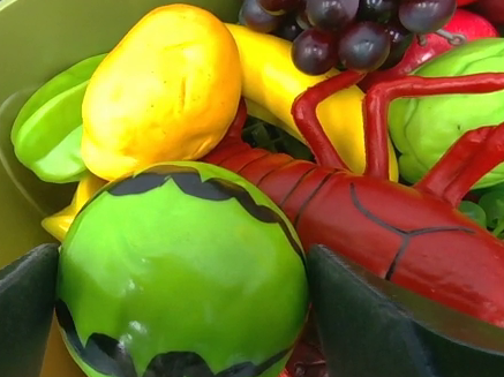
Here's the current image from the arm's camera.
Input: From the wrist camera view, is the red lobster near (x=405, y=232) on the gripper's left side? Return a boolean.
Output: False
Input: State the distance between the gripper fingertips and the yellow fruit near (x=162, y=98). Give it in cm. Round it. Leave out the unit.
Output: 7
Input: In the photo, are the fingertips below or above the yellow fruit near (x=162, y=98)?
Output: Below
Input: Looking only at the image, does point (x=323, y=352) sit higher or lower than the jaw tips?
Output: Lower
